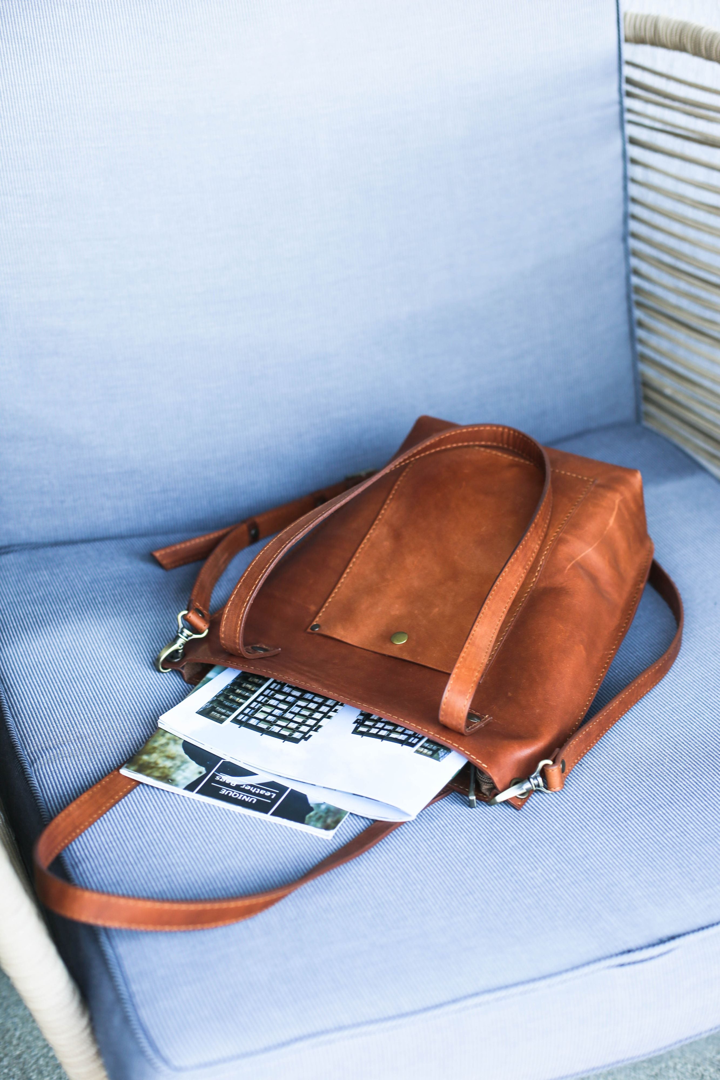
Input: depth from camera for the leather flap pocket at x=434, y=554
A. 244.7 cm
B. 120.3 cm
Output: B.
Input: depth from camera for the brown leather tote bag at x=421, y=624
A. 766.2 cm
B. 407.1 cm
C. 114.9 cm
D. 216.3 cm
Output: C.
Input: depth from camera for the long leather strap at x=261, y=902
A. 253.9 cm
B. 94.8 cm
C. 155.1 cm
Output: B.
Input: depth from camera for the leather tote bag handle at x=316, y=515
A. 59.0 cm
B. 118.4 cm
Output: B.
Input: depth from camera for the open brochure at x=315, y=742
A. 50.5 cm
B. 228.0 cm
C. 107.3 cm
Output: C.
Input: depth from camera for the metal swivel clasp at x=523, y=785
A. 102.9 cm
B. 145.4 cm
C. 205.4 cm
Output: A.
